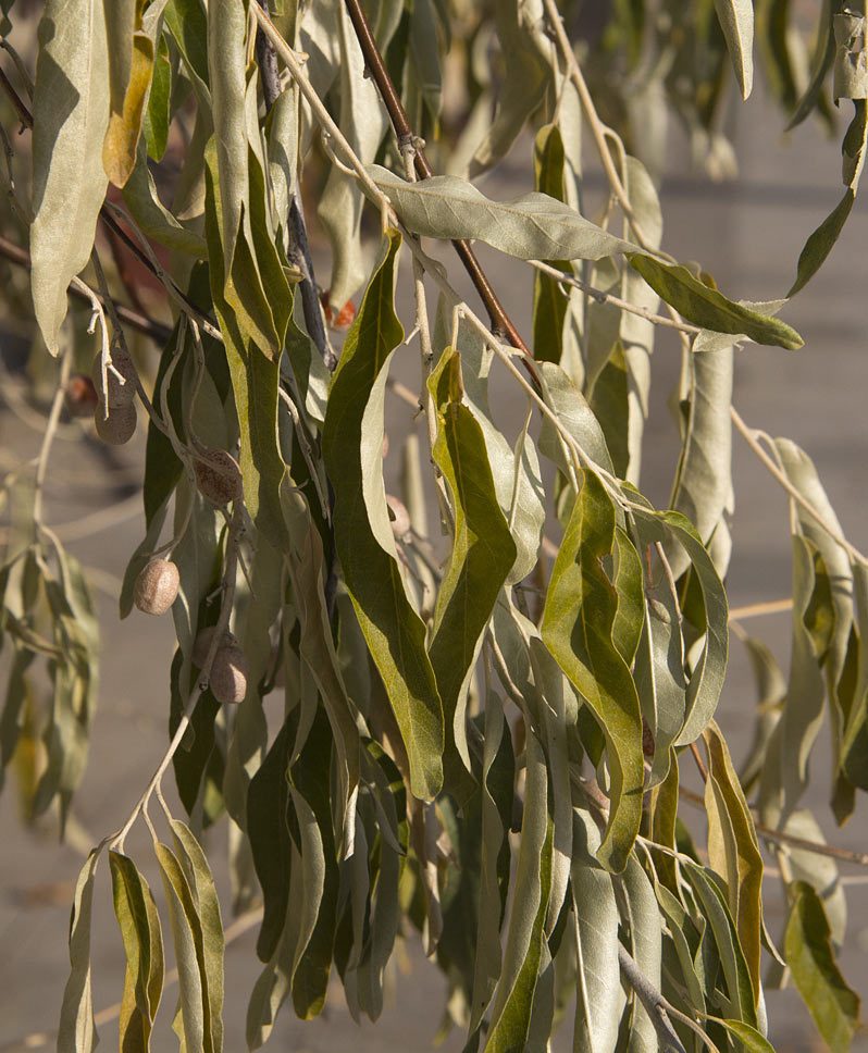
Point [465, 644] and the small speckled fruit seen at [228, 673]: distance? Round it.
Answer: Looks like 5 cm.
how far away is point [109, 400] from the lanceolate leaf seen at [367, 549]
Round it.
Answer: I'd say 6 cm.
Tell me whether the small speckled fruit seen at [228, 673] is closer to the camera than the lanceolate leaf seen at [367, 549]. True or false?
Answer: False
How far is point [416, 191] away from point [478, 603]? Round it.
Answer: Around 6 cm, point to point.
For this image, determine the depth of point [109, 400]. Round it.
Answer: Around 27 cm.
What's the distance to point [465, 644] from the camera position? Round it.
Answer: Around 24 cm.
